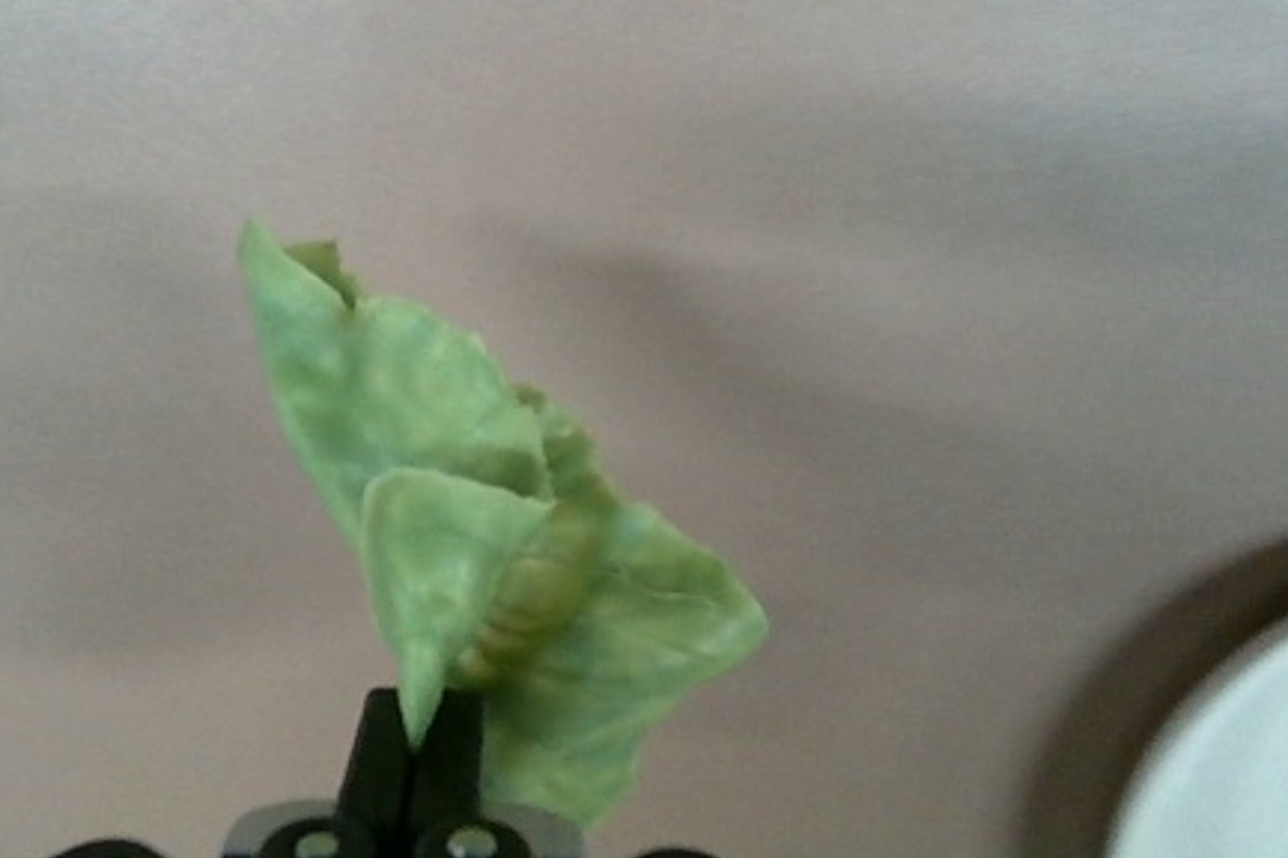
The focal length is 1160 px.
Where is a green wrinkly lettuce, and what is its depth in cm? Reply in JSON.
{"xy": [529, 588], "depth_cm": 16.0}
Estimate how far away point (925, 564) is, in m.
0.31
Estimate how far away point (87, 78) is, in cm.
28.8
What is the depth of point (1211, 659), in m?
0.32
